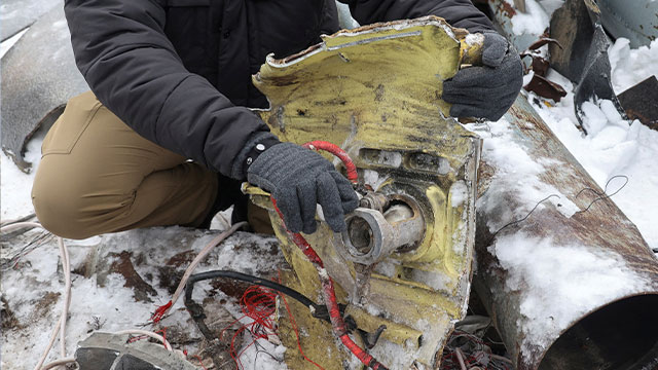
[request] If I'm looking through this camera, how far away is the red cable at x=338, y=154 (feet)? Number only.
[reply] 4.2
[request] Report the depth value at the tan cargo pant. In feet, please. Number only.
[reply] 5.2
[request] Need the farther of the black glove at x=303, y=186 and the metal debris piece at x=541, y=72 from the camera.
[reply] metal debris piece
